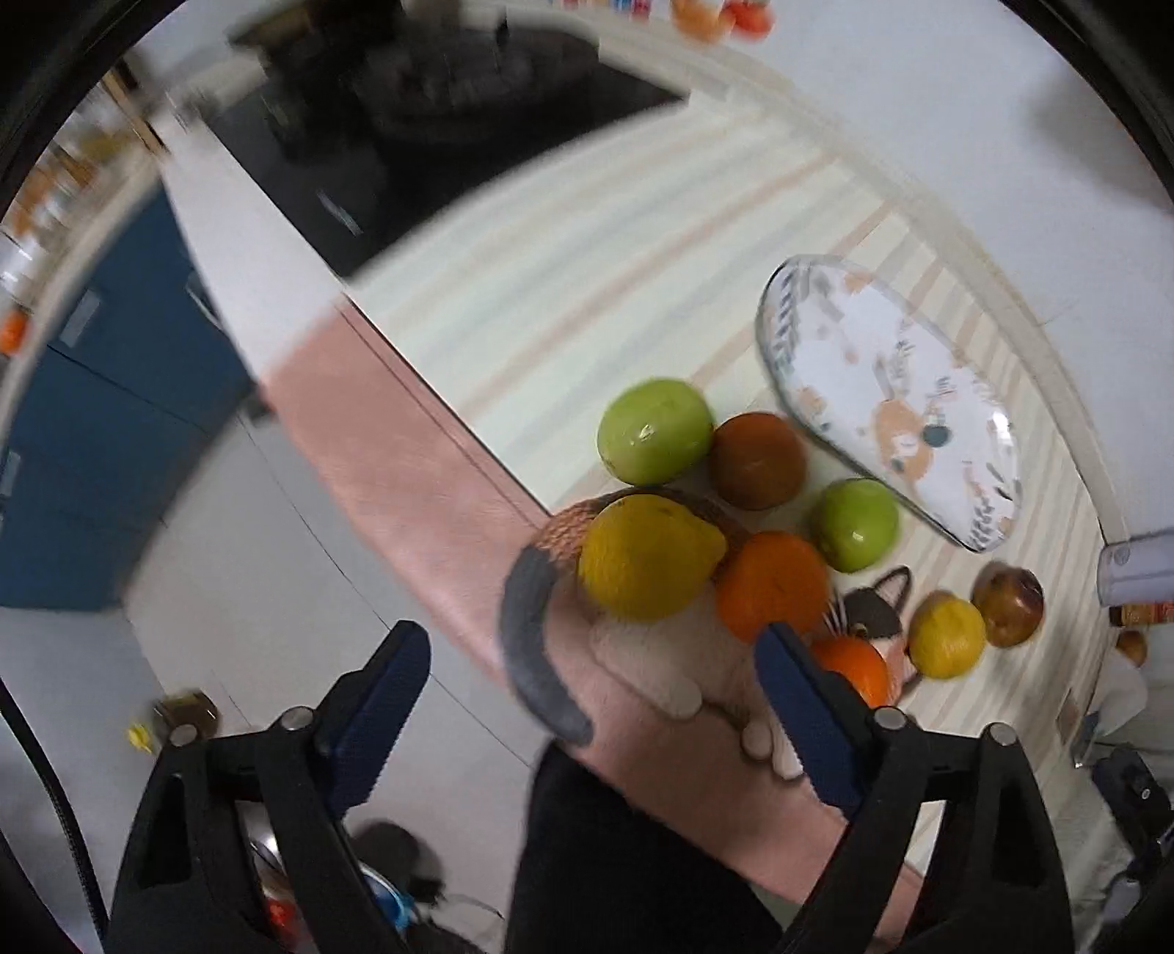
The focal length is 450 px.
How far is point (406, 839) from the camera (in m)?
0.884
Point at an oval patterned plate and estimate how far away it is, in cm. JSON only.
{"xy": [892, 399], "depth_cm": 28.0}
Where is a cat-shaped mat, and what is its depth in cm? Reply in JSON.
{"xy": [660, 660], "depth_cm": 24.8}
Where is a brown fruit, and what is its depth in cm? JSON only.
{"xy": [756, 459], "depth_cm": 22.2}
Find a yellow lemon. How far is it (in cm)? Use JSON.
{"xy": [645, 554], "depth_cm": 20.7}
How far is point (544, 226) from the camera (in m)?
0.296
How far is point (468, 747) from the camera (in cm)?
94.8
